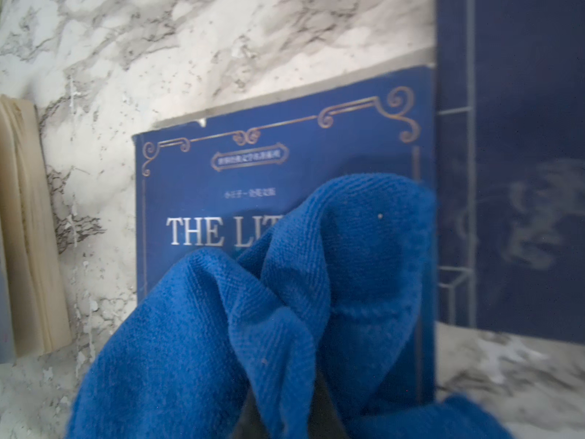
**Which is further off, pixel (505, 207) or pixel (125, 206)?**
I'd go with pixel (125, 206).

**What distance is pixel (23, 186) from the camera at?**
Around 171 millimeters.

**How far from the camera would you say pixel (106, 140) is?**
I'd say 159 millimeters.

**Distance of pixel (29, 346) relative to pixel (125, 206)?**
About 120 millimeters apart.

